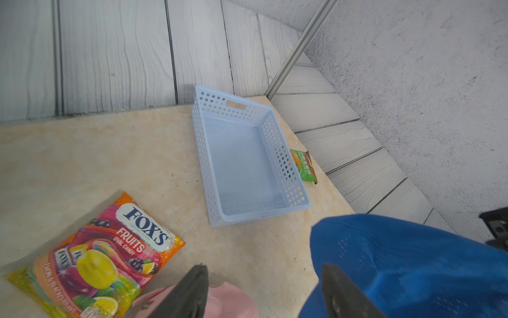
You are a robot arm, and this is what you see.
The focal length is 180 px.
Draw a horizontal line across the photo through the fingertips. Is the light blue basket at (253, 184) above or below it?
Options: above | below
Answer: above
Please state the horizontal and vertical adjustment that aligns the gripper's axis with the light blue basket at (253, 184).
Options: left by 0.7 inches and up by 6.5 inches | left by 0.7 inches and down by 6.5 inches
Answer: left by 0.7 inches and down by 6.5 inches
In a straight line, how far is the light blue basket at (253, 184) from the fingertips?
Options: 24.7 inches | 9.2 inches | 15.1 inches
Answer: 15.1 inches
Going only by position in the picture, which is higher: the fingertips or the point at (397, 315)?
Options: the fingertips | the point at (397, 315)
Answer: the fingertips
